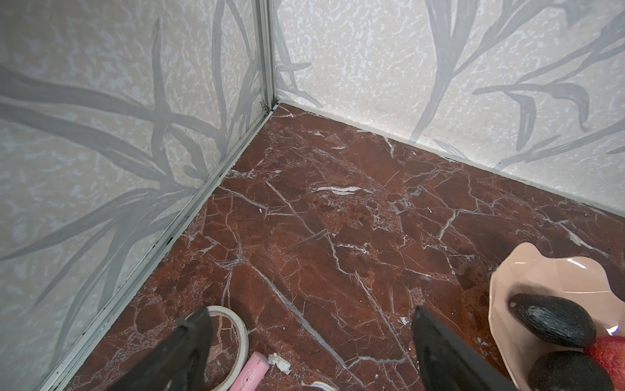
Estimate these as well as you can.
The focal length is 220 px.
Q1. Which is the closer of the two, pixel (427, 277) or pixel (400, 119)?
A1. pixel (427, 277)

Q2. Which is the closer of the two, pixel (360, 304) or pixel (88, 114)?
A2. pixel (88, 114)

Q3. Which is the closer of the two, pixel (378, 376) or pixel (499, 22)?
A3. pixel (378, 376)

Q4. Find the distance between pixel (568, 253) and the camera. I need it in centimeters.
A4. approximately 40.1 centimeters

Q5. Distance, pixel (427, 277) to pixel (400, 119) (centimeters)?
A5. approximately 34.4 centimeters

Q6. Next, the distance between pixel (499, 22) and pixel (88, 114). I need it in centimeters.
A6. approximately 59.5 centimeters

